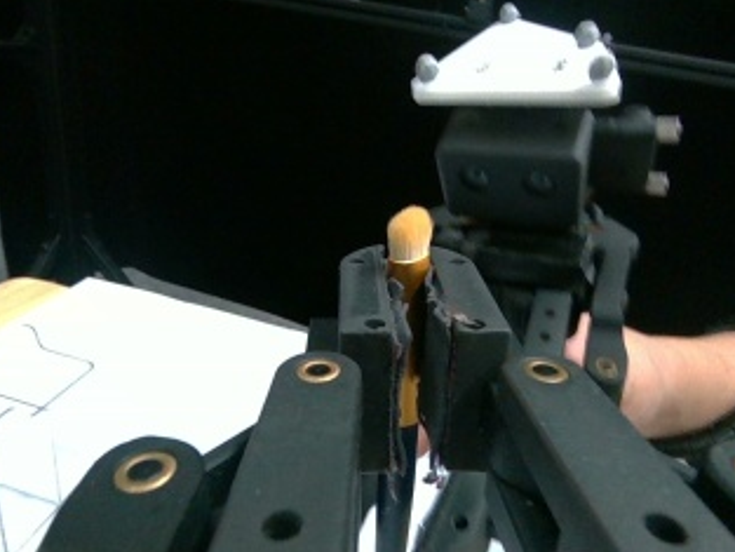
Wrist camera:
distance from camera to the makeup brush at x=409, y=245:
97 mm
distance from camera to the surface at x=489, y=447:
79 mm
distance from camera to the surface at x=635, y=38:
957 mm
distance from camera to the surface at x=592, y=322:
152 mm
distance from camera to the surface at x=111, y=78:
1233 mm
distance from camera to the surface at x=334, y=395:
67 mm
